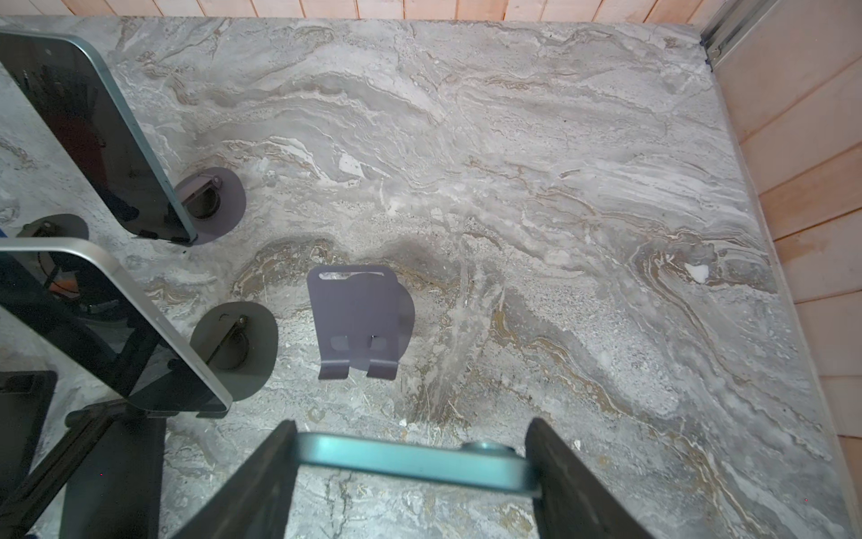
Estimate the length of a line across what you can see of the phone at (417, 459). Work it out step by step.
True size ≈ 6.3 cm
Opposite edges: (296, 442), (534, 476)
Size in the image = √((534 − 296)² + (476 − 442)²) = 240 px
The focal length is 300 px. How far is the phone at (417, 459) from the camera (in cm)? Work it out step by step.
Depth = focal length × true size ÷ size in the image = 300 × 6.3 ÷ 240 = 7.9 cm
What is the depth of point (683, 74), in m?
0.36
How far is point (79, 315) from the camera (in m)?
0.16
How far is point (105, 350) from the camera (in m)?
0.18
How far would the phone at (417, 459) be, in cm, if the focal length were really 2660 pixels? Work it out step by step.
Depth = focal length × true size ÷ size in the image = 2660 × 6.3 ÷ 240 = 69.8 cm
